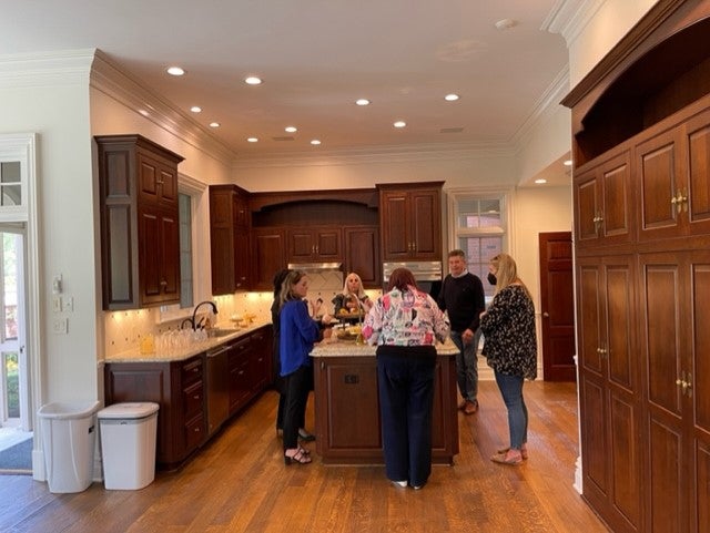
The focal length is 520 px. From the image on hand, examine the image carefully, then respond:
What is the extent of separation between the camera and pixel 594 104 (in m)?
2.96

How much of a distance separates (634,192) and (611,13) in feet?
3.74

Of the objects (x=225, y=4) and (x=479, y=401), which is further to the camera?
(x=479, y=401)

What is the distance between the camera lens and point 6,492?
3.69 meters

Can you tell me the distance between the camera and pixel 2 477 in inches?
156

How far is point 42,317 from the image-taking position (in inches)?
154

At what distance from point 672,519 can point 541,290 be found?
192 inches

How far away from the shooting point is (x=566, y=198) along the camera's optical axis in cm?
691

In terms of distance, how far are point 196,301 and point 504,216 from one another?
411 cm

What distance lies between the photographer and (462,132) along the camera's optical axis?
6.37 metres

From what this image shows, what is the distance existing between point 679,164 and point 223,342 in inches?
154

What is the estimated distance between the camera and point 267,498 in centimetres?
352

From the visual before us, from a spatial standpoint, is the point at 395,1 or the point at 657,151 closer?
the point at 657,151

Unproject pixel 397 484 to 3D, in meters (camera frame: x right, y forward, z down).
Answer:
(0.30, 3.62, 1.52)

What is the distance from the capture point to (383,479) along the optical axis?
3.76 metres

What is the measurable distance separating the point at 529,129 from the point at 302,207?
3131 millimetres

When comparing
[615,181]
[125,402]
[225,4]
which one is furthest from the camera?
[125,402]

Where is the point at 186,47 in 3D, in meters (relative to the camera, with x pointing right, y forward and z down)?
(-1.24, 3.83, -1.61)

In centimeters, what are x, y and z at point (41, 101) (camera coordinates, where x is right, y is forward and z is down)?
(-238, 395, -125)

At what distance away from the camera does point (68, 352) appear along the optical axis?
3.91 m

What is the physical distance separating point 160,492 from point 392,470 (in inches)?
64.0

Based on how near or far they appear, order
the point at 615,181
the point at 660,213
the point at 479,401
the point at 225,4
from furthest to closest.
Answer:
the point at 479,401 → the point at 225,4 → the point at 615,181 → the point at 660,213
